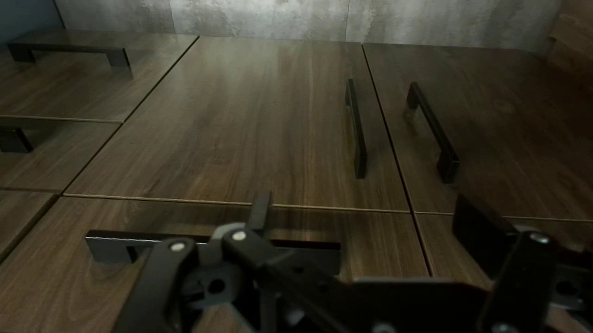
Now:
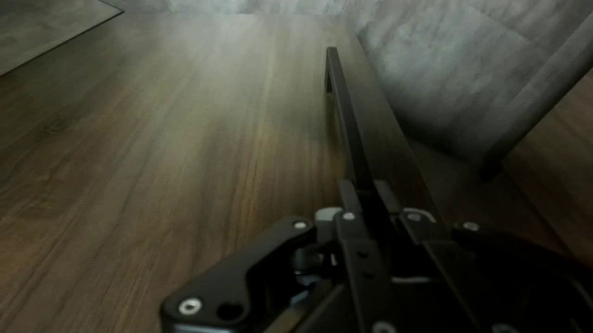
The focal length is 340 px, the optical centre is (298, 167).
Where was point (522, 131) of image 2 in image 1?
out of view
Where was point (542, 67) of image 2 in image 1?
out of view
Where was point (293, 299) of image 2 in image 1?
on the gripper
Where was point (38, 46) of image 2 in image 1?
[162, 69]
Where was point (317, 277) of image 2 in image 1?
on the gripper
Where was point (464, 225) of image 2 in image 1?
on the gripper
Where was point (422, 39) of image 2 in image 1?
out of view
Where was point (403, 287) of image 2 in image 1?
on the gripper
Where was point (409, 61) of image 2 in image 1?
out of view
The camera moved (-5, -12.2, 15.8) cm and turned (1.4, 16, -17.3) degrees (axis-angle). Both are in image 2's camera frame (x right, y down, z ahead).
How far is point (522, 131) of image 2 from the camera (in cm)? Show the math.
Match in image 1: out of view, so can't triangulate
Estimated depth: about 75.4 cm
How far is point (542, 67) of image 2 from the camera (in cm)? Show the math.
Match in image 1: out of view, so can't triangulate
Estimated depth: about 74.1 cm
